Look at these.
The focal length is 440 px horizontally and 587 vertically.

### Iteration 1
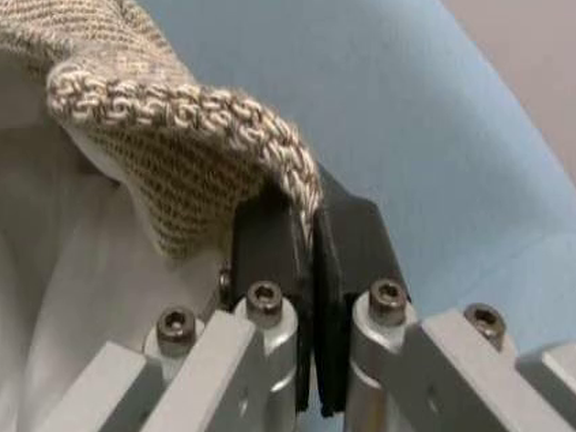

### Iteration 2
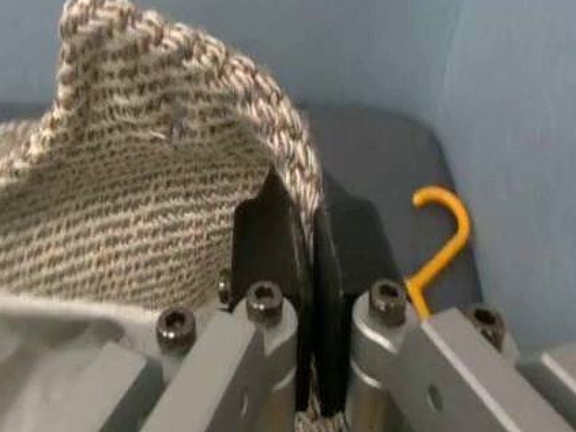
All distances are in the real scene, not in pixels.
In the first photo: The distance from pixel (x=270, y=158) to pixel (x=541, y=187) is 45.0 centimetres.
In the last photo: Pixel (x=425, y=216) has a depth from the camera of 48.7 centimetres.
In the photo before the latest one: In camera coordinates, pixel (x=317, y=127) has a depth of 51.1 centimetres.
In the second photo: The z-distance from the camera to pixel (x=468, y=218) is 46.4 centimetres.
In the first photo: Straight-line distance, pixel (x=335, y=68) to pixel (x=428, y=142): 11.6 centimetres.
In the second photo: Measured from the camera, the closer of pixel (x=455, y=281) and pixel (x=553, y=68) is pixel (x=553, y=68).
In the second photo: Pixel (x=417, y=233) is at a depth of 47.7 centimetres.
